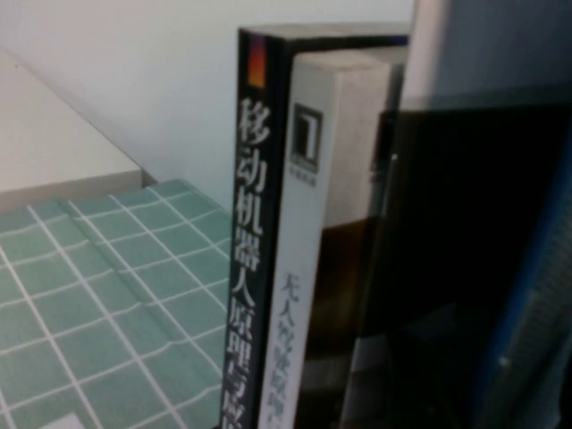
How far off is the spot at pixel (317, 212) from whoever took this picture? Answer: 100 mm
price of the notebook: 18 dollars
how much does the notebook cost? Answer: 18 dollars
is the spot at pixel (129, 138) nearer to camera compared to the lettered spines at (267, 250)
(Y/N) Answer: N
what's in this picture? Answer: a couple of books with chinese writing on their spines stand upright beside a green and white checked cloth, with a large dark object on the right.
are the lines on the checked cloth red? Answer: no, the lines on the cloth are white.
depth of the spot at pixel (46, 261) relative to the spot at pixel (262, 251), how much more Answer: 321 mm
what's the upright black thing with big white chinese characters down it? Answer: a book
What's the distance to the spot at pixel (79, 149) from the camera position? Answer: 666 mm
